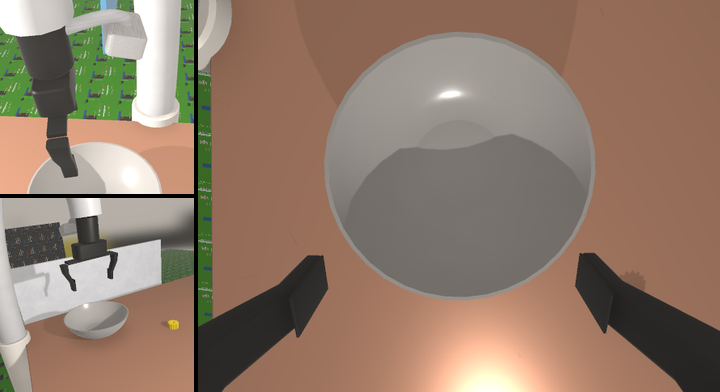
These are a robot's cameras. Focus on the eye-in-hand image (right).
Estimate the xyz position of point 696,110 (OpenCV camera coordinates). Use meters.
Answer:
(0.199, -0.071, 0.274)

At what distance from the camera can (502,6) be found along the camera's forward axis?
252 millimetres

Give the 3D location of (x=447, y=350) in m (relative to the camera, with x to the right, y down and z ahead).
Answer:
(-0.012, 0.152, 0.322)

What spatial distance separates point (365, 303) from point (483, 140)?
0.186 meters

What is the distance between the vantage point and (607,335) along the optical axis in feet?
1.058

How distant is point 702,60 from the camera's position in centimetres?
26.5

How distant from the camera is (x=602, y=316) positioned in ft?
0.380

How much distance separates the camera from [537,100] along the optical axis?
0.239 metres

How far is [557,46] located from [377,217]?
0.197 metres

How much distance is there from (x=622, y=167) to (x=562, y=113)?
0.300 feet

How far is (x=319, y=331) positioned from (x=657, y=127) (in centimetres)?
35.7

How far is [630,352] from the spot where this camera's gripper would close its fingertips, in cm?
28.7

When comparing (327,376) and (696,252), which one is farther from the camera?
(327,376)

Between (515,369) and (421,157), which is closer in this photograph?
(421,157)

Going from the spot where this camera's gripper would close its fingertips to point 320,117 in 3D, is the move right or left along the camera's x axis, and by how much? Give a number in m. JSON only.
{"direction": "left", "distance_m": 0.111}

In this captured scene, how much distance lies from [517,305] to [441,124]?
0.183 meters

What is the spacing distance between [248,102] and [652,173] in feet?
1.125

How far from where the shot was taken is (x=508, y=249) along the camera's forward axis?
0.270 m

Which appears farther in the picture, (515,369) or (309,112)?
(515,369)

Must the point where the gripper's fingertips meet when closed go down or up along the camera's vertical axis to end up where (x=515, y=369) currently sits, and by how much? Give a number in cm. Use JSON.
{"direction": "down", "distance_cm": 14.3}

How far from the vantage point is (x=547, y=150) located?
0.257 metres

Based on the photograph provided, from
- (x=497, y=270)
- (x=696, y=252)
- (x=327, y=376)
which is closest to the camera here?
(x=497, y=270)

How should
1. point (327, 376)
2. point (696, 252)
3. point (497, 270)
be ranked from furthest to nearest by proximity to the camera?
1. point (327, 376)
2. point (696, 252)
3. point (497, 270)

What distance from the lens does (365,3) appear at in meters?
0.249

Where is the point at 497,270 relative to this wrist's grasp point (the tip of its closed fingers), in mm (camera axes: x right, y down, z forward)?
(33, 28, 124)

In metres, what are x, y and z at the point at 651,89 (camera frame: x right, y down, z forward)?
(0.158, -0.087, 0.269)

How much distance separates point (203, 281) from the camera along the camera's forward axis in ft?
3.775
